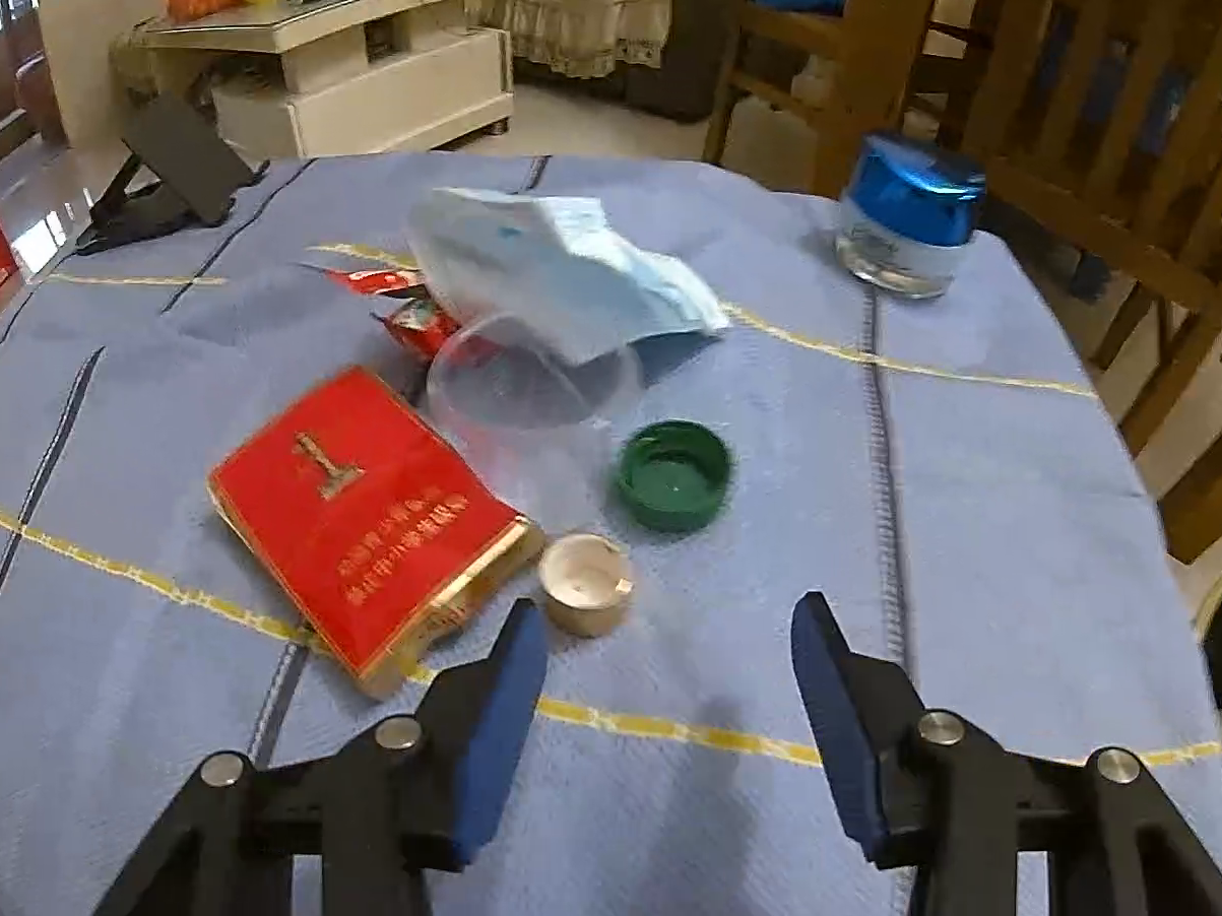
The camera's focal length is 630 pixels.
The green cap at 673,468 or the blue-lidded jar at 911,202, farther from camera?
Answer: the blue-lidded jar
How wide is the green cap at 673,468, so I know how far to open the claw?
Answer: 31 millimeters
